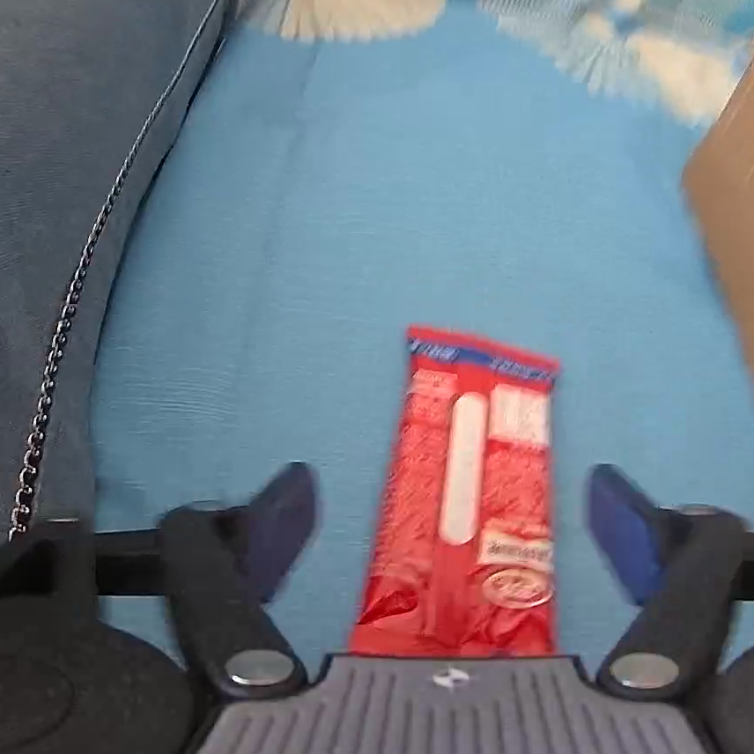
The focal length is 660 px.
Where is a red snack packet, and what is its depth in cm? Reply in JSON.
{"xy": [462, 551], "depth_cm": 21.1}
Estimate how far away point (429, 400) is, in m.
0.251
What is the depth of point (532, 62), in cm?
49.3
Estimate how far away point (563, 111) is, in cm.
45.1
